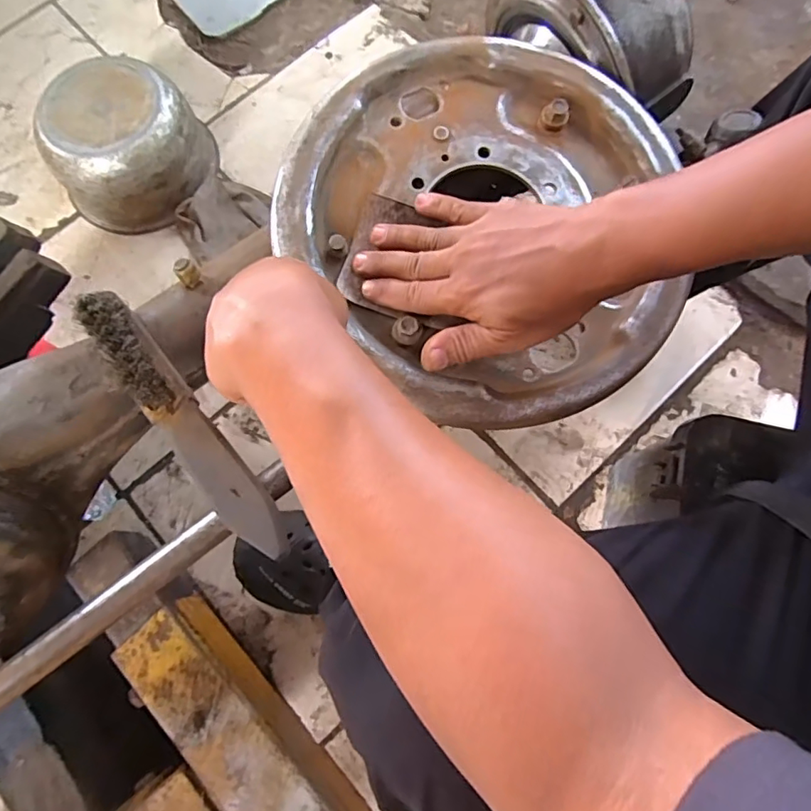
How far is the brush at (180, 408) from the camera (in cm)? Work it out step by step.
Edges: (88, 292), (280, 555)
True size across the line of sight ≈ 21.5 cm
Apparent size = √((280 - 88)² + (555 - 292)²) = 326 px
Focal length ≈ 530 px
Distance from the camera = focal length × true size / apparent size = 530 × 21.5 / 326 = 35.0 cm
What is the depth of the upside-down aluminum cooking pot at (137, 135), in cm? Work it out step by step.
Edges: (63, 70), (173, 222)
True size across the line of sight ≈ 27.5 cm
Apparent size = √((173 - 63)² + (222 - 70)²) = 188 px
Distance from the camera = focal length × true size / apparent size = 530 × 27.5 / 188 = 77.5 cm
